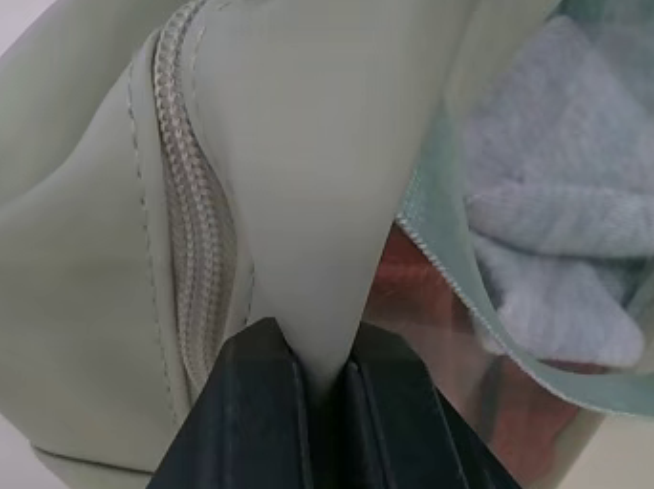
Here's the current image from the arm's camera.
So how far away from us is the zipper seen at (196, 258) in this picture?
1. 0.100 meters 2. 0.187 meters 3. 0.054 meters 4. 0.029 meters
1. 0.100 meters
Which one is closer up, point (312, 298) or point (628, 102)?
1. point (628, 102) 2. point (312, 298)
2. point (312, 298)
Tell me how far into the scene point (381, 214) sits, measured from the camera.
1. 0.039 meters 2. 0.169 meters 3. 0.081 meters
3. 0.081 meters
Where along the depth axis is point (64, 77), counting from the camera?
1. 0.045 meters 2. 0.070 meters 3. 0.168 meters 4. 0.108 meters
4. 0.108 meters
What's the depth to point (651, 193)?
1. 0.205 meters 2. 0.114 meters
1. 0.205 meters
